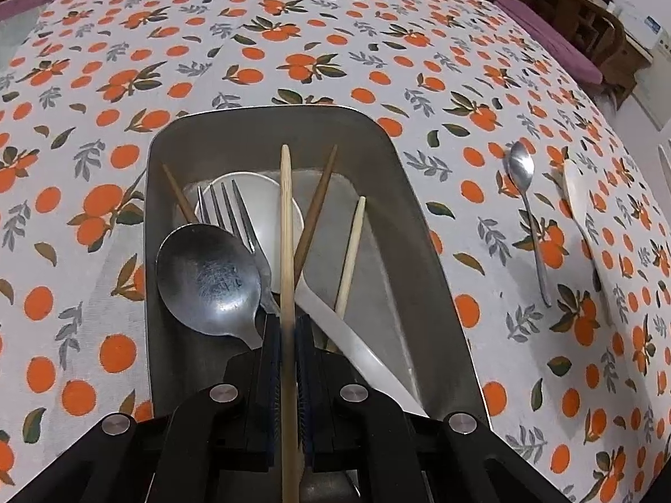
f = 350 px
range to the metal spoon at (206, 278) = 13.8 cm.
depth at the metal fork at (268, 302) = 15.2 cm.
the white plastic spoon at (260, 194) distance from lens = 18.1 cm.
